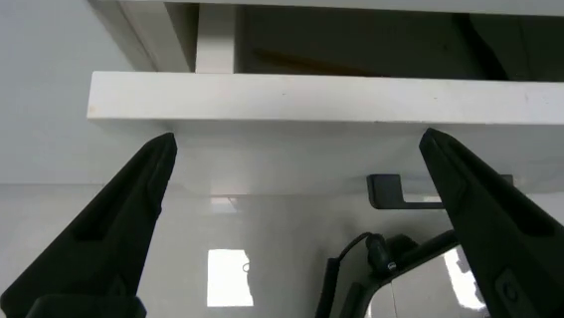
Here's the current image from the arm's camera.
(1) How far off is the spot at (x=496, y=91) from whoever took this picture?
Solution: 128 mm
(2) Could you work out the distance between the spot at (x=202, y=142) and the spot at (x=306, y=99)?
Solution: 51 mm
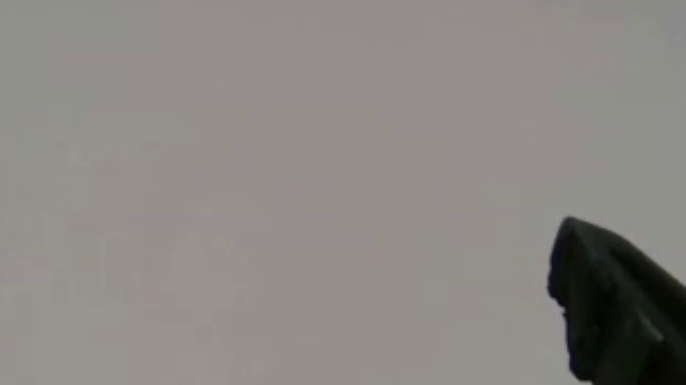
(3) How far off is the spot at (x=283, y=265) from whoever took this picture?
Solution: 401 mm
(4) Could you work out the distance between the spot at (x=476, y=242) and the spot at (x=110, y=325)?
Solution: 209 mm
